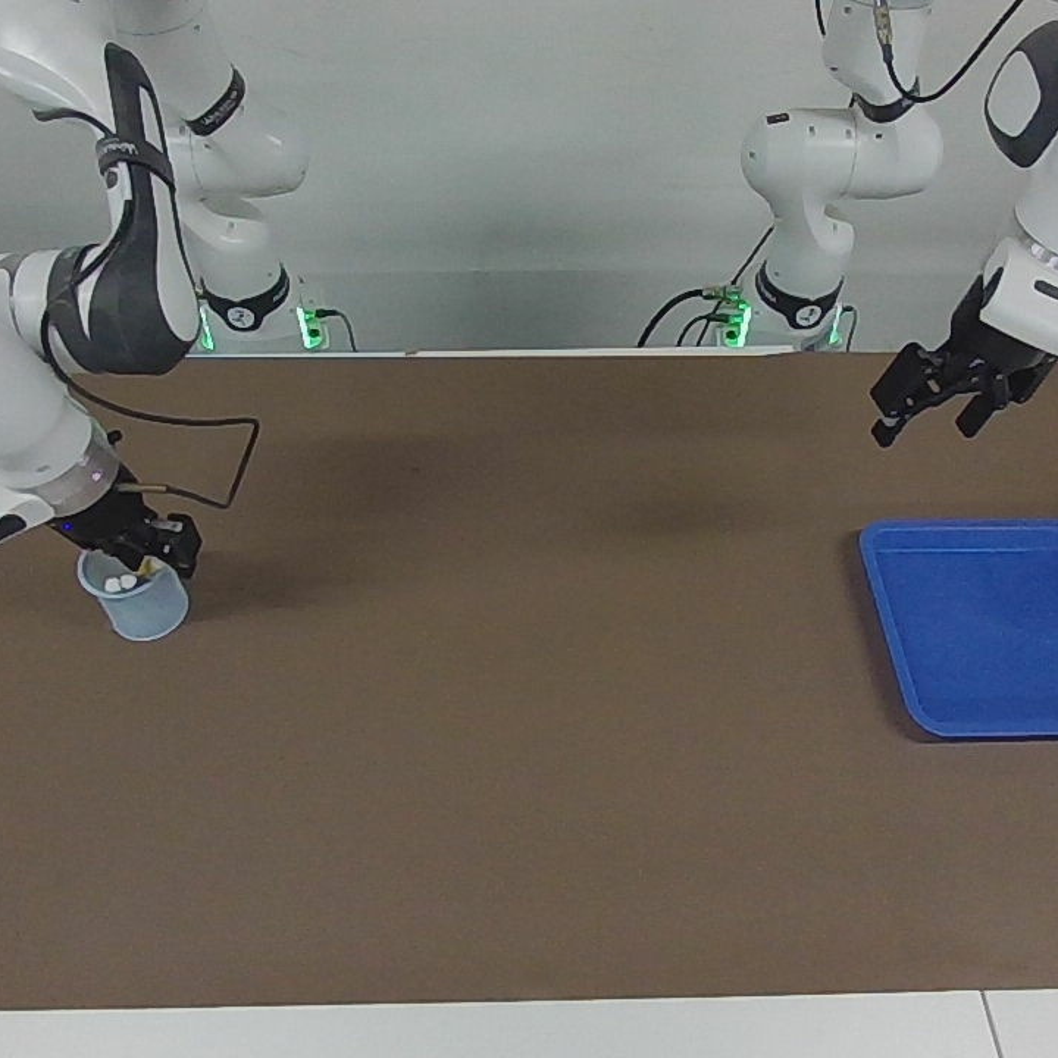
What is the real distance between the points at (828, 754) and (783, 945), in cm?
19.4
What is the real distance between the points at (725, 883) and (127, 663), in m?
0.645
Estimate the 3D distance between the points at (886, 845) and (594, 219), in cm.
133.9
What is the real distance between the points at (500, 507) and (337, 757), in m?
0.349
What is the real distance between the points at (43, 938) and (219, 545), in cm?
42.6
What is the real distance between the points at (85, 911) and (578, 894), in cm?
44.4
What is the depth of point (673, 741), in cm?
92.8
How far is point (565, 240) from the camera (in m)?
1.854
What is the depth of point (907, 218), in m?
1.847
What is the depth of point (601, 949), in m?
0.813
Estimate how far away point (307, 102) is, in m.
1.593
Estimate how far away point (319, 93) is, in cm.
158.7
